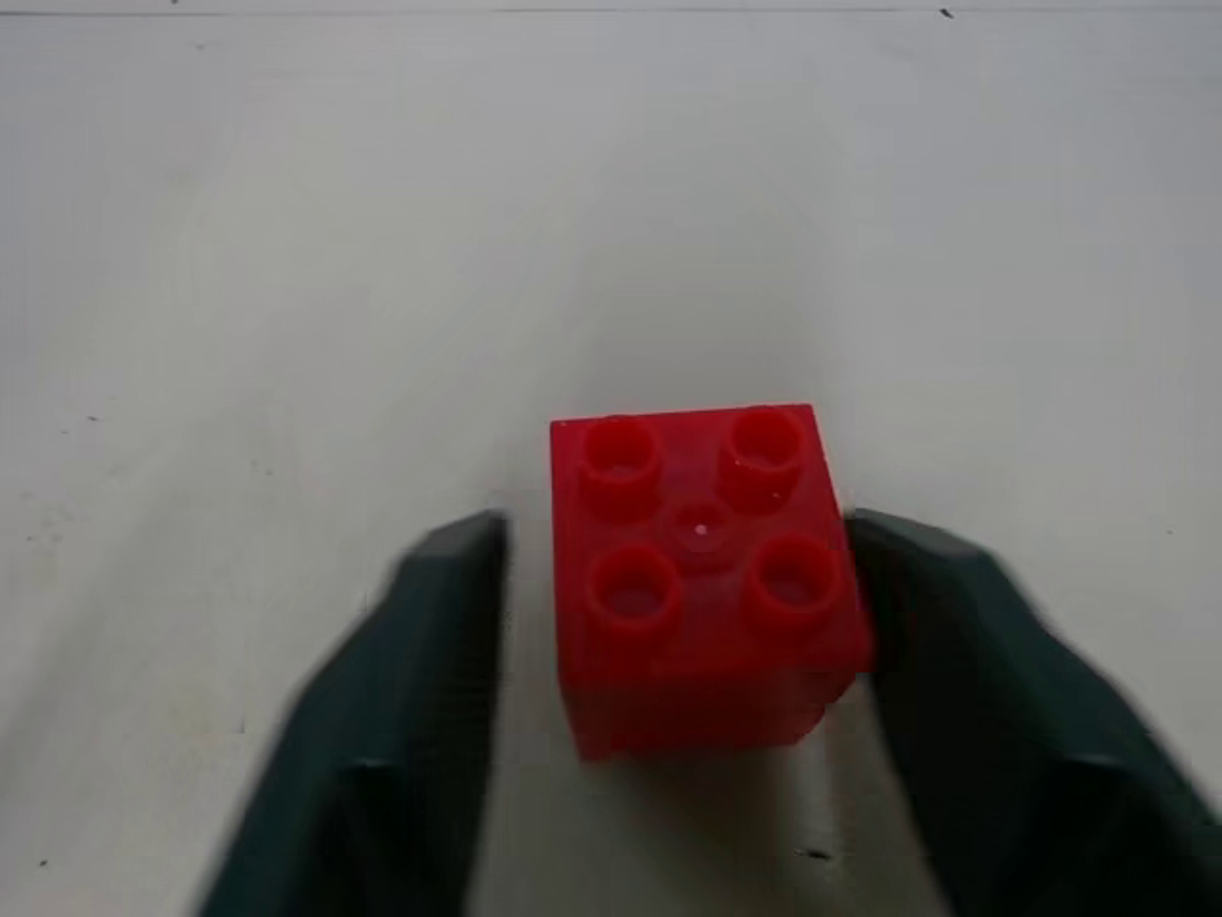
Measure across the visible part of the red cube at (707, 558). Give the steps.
Real size ~ 4.1 cm
Opposite edges: (696, 412), (723, 747)
Size in the image = sqrt((723 - 696)**2 + (747 - 412)**2) = 336 px
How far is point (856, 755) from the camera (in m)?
0.093
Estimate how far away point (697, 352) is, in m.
0.132
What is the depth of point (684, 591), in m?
0.079
